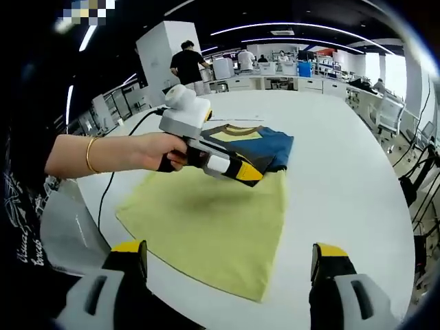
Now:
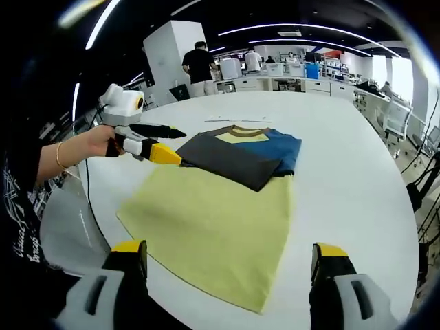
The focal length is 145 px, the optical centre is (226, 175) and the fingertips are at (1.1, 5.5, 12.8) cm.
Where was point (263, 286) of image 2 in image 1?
[261, 276]
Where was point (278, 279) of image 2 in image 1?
[275, 268]
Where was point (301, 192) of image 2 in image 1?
[294, 188]
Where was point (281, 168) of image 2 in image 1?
[274, 164]
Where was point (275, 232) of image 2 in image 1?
[270, 224]
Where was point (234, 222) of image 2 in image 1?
[231, 216]
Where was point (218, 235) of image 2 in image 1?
[215, 230]
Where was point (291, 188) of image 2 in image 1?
[284, 182]
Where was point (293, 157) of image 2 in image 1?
[286, 153]
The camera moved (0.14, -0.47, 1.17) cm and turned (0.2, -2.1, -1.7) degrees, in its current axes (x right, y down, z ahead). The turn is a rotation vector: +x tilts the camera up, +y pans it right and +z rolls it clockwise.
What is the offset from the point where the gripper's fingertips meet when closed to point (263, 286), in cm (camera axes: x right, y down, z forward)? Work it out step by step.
Same point in image 1: (261, 276)
Lens distortion: too large to triangulate
Estimated depth ≈ 13.8 cm
Right of the camera ≈ 4.6 cm
Down from the camera ≈ 13.8 cm
From the fingertips = (right, down, depth) − fingertips = (4.6, 13.8, 13.8) − (1.1, 5.5, 12.8) = (3.5, 8.3, 1.0) cm
If I closed now, would that point be between the fingertips? no
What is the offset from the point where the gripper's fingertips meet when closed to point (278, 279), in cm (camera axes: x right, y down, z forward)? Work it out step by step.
Same point in image 1: (275, 268)
Lens distortion: too large to triangulate
Estimated depth ≈ 14.1 cm
Right of the camera ≈ 6.5 cm
Down from the camera ≈ 13.1 cm
From the fingertips = (right, down, depth) − fingertips = (6.5, 13.1, 14.1) − (1.1, 5.5, 12.8) = (5.4, 7.6, 1.3) cm
If I closed now, would that point be between the fingertips? no
